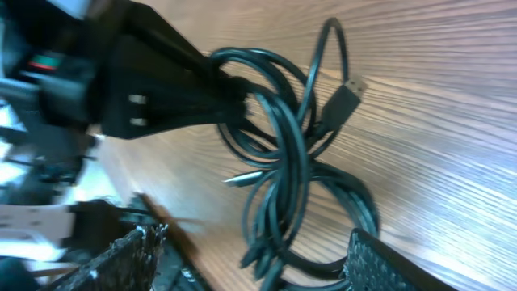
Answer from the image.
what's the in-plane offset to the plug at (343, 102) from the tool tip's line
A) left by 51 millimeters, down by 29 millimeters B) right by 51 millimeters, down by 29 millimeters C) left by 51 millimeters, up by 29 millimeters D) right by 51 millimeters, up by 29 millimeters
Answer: D
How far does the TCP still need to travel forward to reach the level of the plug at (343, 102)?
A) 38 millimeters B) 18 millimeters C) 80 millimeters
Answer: C
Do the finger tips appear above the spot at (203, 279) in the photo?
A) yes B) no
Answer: A
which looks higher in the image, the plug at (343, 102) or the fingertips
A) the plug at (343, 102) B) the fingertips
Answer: A
